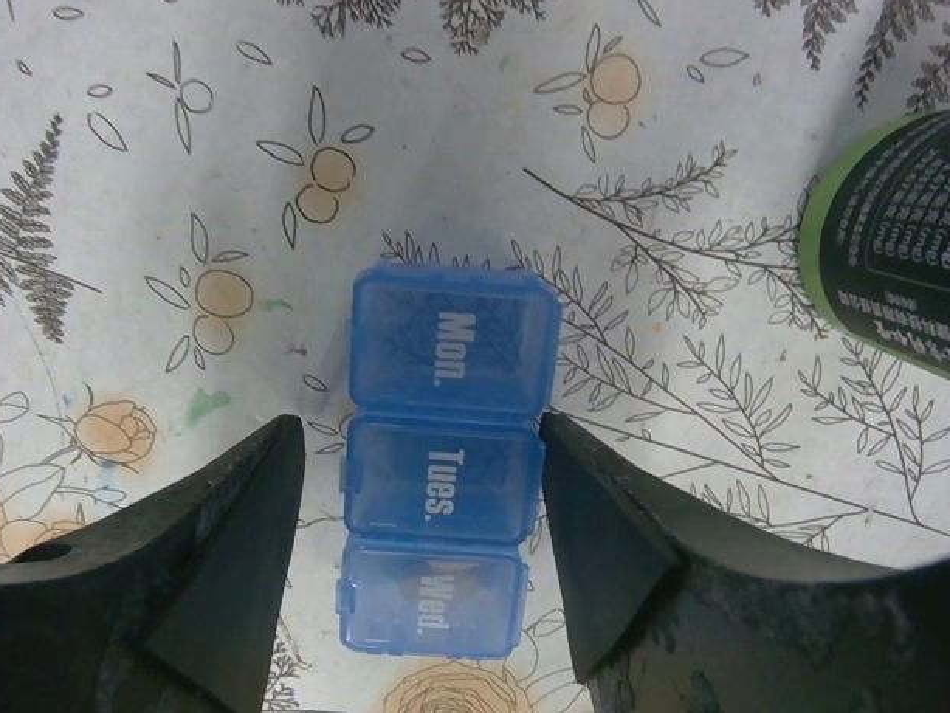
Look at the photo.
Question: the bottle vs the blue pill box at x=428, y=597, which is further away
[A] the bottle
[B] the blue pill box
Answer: B

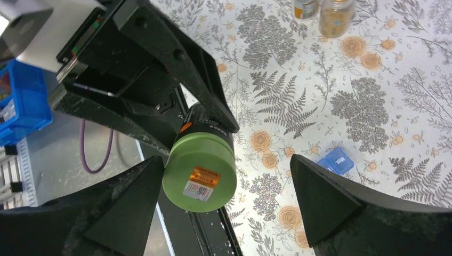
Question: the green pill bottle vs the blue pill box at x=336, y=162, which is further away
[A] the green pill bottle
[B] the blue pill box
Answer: B

